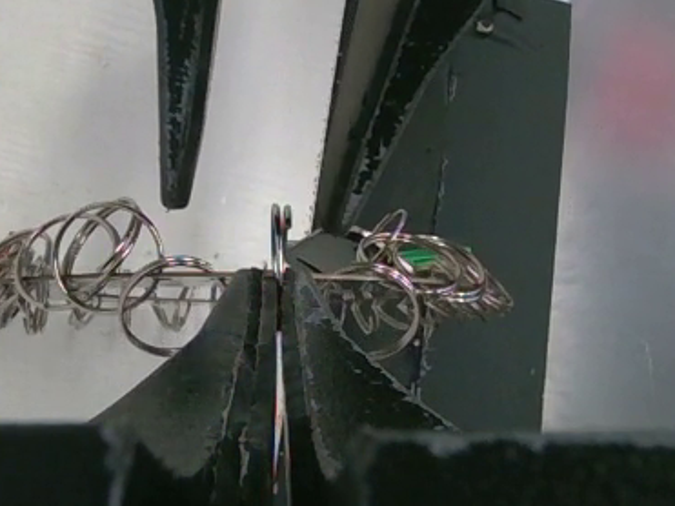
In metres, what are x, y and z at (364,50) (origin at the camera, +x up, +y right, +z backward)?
(0.034, 0.004, -0.132)

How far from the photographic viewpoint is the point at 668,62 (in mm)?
453

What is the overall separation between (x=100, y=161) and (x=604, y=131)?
0.870 feet

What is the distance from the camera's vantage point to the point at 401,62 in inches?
4.92

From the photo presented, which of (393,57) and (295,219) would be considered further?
(295,219)

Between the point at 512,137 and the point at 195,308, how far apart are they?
0.184 meters

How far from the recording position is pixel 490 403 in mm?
385

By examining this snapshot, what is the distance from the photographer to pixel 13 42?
12.92 inches

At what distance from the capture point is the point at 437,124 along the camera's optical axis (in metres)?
0.394

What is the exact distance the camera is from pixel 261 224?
357 mm

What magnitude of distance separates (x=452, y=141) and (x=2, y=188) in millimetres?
212

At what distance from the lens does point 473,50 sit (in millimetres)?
404

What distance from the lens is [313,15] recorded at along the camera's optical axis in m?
0.379

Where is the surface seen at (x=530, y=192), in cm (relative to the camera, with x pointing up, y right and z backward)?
(3.2, 9.7, -40.7)

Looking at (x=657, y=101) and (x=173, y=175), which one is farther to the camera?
(x=657, y=101)

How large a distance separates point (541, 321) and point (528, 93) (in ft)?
0.384

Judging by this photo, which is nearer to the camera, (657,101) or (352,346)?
(352,346)

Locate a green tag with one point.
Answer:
(417, 257)
